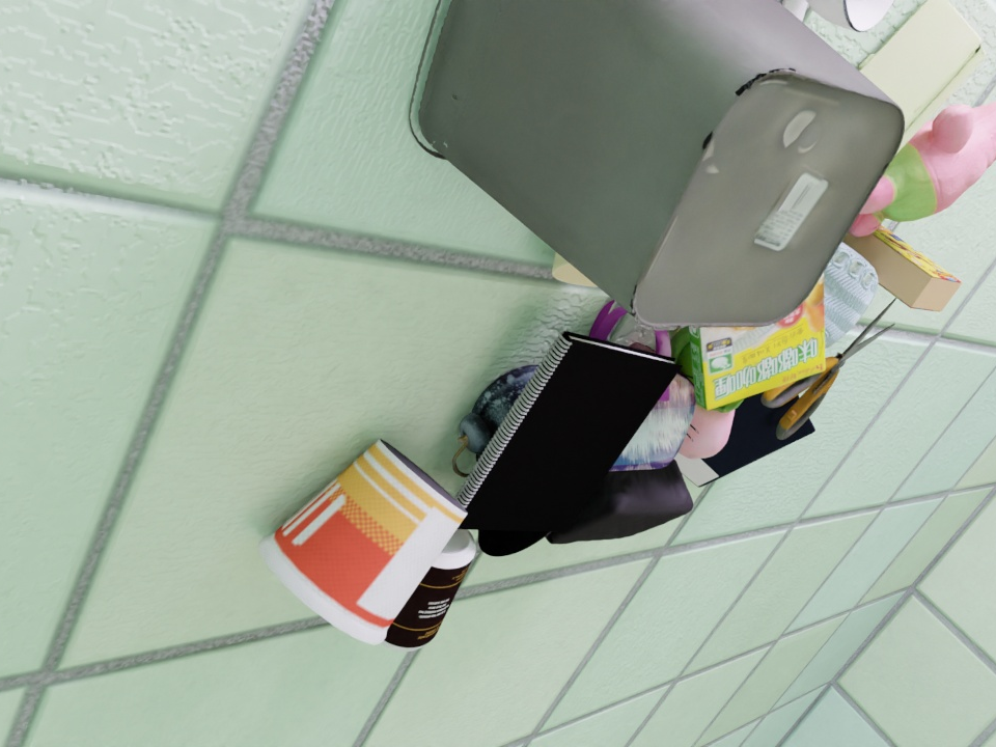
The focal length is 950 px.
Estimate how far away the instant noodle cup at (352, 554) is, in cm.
76.7
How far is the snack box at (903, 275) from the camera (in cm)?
106.4
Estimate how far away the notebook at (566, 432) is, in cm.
84.4
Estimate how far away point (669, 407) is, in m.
0.870
